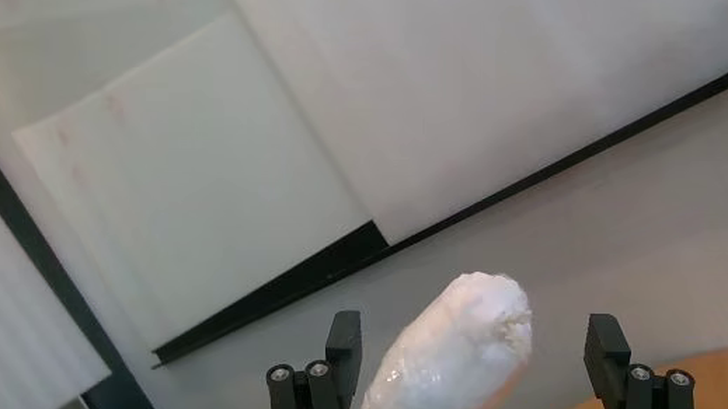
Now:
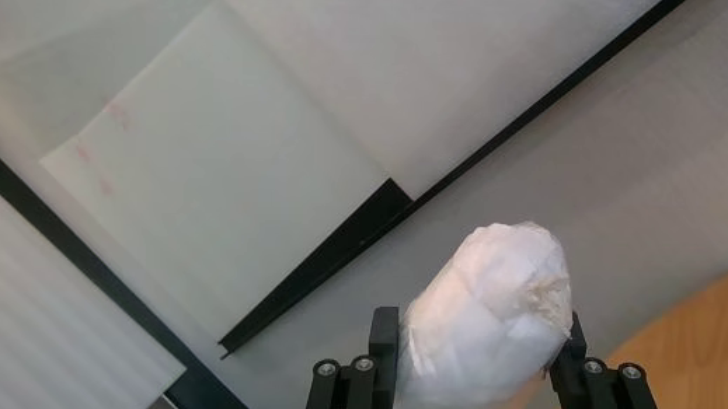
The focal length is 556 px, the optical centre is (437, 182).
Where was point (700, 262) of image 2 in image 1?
[643, 349]
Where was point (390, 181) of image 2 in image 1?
[371, 223]
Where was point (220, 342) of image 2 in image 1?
[155, 351]
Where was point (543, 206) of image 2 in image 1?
[510, 273]
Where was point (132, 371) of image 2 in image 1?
[54, 366]
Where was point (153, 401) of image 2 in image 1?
[68, 401]
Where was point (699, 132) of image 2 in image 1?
[660, 232]
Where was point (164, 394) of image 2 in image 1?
[81, 396]
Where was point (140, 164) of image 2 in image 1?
[122, 159]
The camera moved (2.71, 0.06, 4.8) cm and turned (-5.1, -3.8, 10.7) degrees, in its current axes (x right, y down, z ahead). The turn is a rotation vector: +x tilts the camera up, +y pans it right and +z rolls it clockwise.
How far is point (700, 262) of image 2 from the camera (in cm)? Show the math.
Same point in image 1: (643, 349)
Lens distortion: small
Corrected for the turn = (643, 349) rotated by (5.1, 3.8, -10.7) degrees = (705, 256)
Disparity in y = 256 - 262 = -6 px, too small to triangulate
Estimated depth ≈ 56.3 cm
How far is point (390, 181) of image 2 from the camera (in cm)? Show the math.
Same point in image 1: (371, 223)
Lens distortion: small
Corrected for the turn = (371, 223) rotated by (5.1, 3.8, -10.7) degrees = (412, 182)
Disparity in x = 412 - 390 = 22 px
Pixels from centre = 412 - 437 = -25 px
Depth = (focal length · move right - pixels from centre · move ahead) / disparity = (556 · 2.71 - (-25) · 4.8) / 22 = (1506.76 - (-120)) / 22 = 1626.76 / 22 = 73.9 cm
